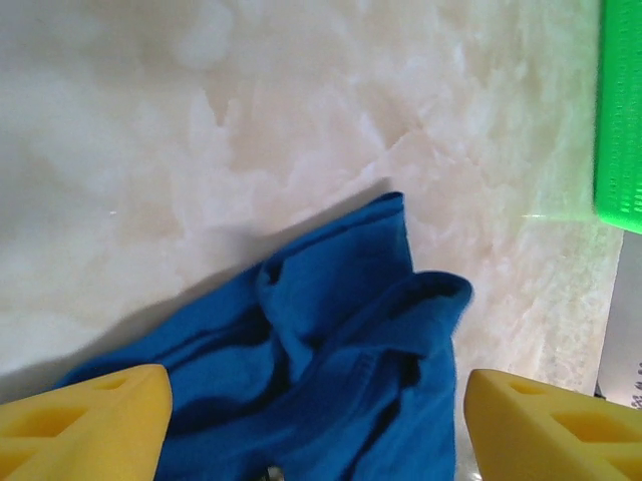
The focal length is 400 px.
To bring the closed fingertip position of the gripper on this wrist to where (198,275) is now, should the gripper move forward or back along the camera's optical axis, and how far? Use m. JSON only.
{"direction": "forward", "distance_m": 0.058}

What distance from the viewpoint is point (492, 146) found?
10.73 inches

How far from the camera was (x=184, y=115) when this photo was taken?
0.14 meters

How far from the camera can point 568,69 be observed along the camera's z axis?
0.33m

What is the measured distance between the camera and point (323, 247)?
0.18 m

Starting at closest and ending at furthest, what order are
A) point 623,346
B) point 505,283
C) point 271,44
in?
1. point 271,44
2. point 505,283
3. point 623,346

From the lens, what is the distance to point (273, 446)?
0.16 meters

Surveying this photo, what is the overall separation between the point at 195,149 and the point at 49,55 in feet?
0.16

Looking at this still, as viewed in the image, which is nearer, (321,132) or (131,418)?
(131,418)

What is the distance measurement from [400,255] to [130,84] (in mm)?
148

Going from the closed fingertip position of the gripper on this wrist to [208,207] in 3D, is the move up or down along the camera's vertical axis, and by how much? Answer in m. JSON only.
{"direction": "up", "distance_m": 0.048}

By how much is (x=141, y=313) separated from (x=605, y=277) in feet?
1.95

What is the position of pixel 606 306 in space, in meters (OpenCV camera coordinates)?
(0.414, 0.088, 0.552)

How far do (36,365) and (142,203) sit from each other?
0.198 feet

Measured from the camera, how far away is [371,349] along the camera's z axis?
17.7 cm

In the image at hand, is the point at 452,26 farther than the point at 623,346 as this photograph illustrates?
No

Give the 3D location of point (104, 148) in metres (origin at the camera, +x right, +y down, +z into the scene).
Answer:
(-0.066, -0.030, 0.123)

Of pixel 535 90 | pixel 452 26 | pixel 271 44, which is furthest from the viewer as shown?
pixel 535 90

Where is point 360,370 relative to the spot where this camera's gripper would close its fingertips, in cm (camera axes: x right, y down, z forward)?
(2.0, 2.3, 8.4)

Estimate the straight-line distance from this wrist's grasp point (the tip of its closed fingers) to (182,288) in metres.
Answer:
0.08

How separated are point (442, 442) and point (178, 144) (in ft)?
0.73

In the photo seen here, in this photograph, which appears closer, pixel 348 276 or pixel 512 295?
pixel 348 276

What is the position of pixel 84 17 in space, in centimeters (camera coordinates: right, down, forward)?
(-6.7, -6.6, 11.4)

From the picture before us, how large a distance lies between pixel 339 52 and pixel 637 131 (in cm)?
34.0

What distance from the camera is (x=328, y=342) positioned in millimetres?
184

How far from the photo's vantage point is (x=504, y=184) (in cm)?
29.4

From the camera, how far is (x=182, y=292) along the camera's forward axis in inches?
5.86
